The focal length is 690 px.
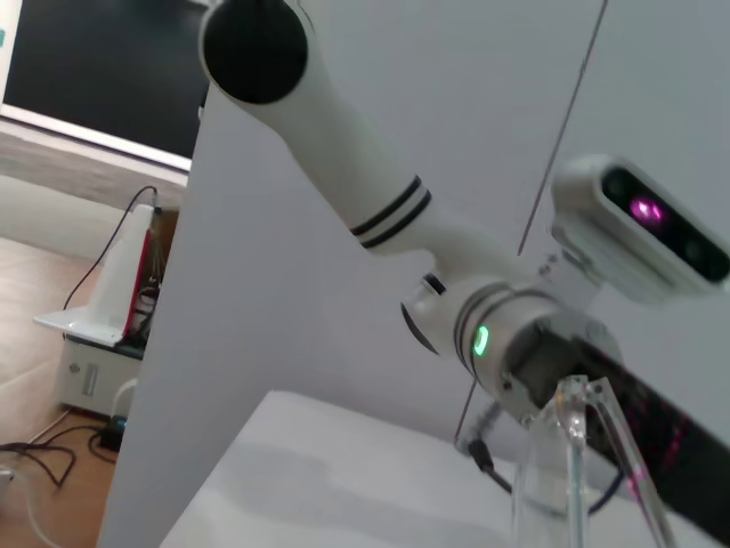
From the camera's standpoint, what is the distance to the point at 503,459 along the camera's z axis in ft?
2.623

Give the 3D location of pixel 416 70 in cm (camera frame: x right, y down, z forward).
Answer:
(4.7, -21.8, 73.4)

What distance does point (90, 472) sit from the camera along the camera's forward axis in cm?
177.5

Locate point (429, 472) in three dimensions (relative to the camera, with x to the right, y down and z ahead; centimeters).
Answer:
(5.6, 19.4, 68.7)

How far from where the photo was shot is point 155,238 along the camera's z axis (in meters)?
2.050

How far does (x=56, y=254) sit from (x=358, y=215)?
125.52 inches

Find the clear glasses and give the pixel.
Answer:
[572, 480]

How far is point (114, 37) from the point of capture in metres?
4.266

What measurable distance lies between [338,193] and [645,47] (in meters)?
0.424

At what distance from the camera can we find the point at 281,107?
0.425 m

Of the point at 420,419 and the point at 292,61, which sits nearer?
the point at 292,61

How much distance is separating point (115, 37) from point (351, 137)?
433.8 cm

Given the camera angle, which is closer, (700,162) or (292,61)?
(292,61)

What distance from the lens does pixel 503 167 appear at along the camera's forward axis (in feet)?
2.447

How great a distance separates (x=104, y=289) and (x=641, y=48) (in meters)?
1.704

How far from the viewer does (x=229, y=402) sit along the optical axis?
0.813 metres

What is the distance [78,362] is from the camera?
1.984 metres

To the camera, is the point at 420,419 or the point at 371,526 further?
the point at 420,419
